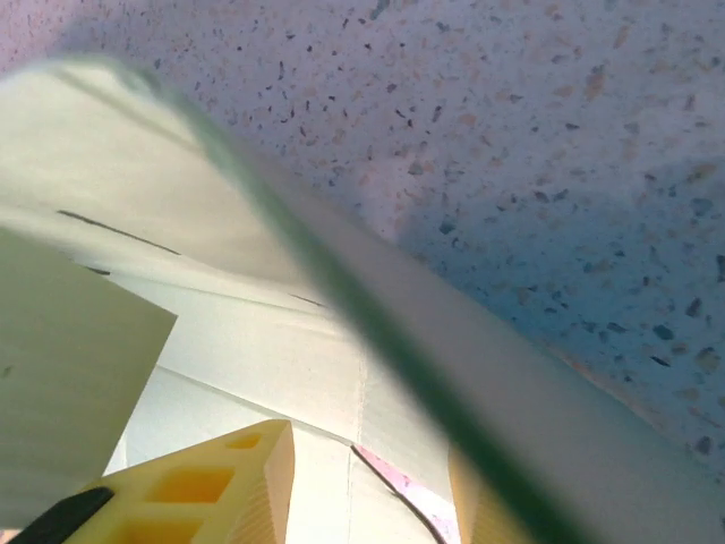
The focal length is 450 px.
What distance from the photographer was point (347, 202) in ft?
0.421

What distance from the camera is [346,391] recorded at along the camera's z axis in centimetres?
13.3

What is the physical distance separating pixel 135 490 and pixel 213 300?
0.107 metres

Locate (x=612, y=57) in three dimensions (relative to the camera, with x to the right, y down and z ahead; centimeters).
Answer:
(4.9, -4.3, 8.6)

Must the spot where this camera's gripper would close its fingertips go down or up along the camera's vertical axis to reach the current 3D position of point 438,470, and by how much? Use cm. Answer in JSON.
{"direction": "down", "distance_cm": 1.8}

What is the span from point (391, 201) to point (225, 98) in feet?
0.259

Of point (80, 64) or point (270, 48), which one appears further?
point (80, 64)

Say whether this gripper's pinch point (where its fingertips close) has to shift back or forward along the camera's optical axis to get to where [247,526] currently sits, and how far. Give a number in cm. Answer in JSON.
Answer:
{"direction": "back", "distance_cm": 3.0}

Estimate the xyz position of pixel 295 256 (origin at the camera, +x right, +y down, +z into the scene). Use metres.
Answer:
(-0.021, -0.006, 0.135)

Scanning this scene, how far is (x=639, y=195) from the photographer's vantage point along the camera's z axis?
0.282 ft

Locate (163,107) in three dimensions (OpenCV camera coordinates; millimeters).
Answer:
(-77, -65, 170)

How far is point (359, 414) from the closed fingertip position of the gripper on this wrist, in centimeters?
3.9

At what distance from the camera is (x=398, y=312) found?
116mm

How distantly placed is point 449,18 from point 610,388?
92 millimetres

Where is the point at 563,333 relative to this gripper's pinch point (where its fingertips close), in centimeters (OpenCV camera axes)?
(4.2, -2.2, 0.4)

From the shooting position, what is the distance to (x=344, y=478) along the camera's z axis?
139 millimetres

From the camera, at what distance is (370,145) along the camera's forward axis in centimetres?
12.2

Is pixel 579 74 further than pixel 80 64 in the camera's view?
No

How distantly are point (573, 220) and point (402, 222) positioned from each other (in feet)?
0.139

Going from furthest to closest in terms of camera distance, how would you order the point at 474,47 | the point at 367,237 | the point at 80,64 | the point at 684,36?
the point at 80,64
the point at 367,237
the point at 474,47
the point at 684,36

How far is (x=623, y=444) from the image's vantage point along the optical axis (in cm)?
8.5

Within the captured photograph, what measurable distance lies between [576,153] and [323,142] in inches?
2.77

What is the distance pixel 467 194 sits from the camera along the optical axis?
10.7cm

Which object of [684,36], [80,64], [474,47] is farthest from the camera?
[80,64]

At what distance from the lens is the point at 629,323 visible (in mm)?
89

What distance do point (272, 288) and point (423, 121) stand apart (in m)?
0.070

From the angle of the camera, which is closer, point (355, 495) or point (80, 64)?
point (355, 495)
